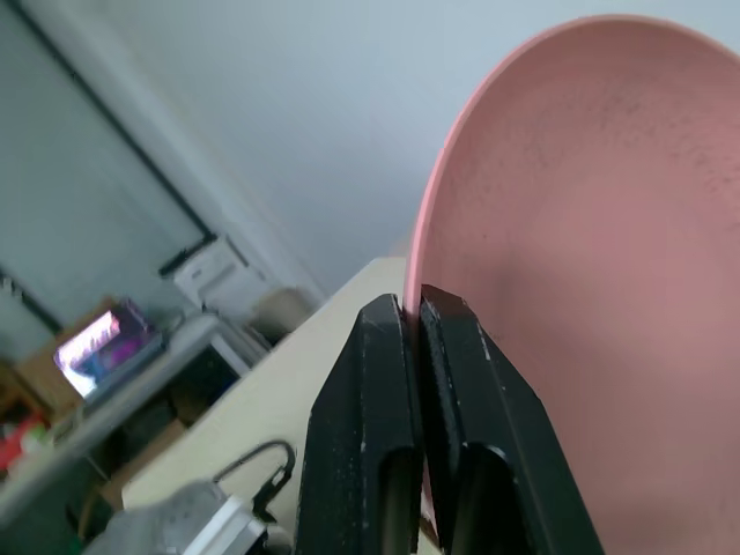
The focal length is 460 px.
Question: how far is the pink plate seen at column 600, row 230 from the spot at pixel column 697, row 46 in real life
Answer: 2.6 in

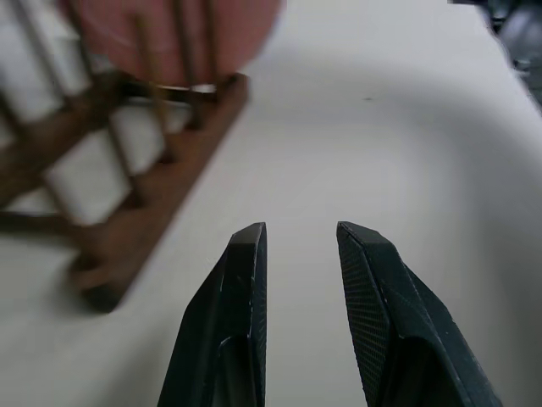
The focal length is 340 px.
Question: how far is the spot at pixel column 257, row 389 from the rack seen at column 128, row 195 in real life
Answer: 5.4 in

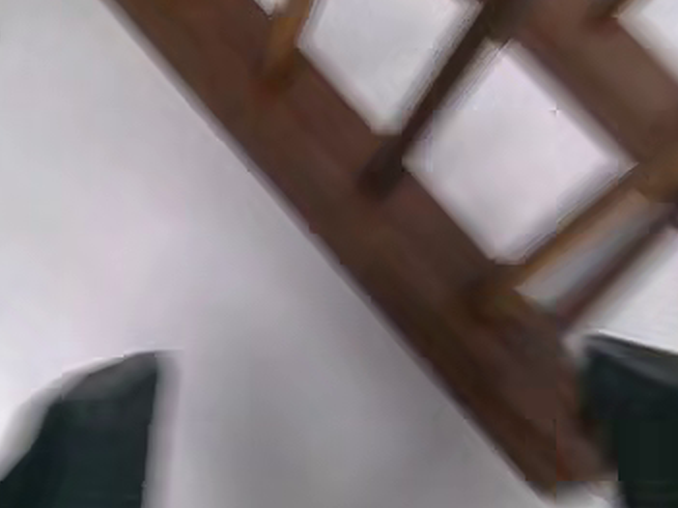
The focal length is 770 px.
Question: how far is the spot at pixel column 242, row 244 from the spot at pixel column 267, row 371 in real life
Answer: 1.4 in

